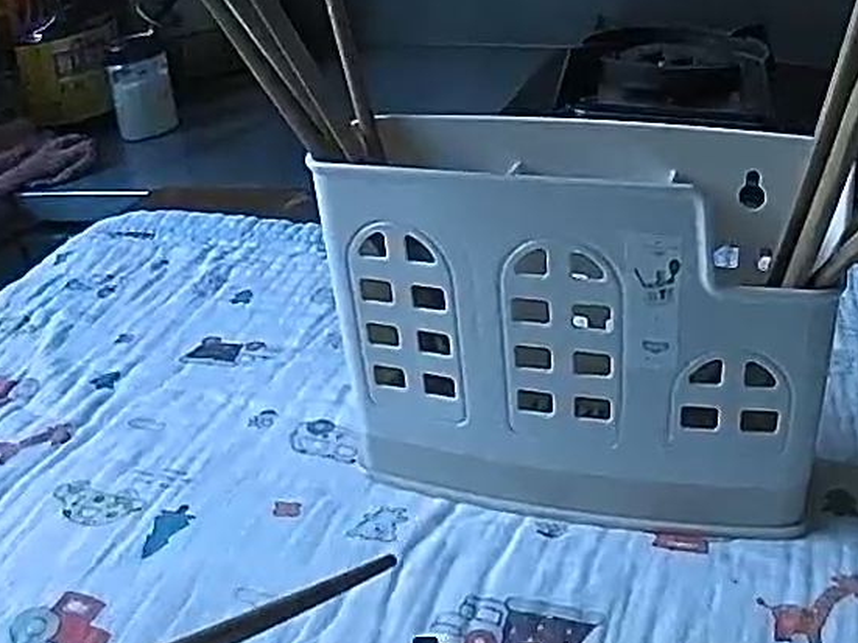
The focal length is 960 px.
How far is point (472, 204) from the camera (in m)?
0.321
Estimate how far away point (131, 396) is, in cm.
49.2
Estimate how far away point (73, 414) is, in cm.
47.9
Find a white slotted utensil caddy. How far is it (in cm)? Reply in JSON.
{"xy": [564, 330], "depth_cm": 34.0}
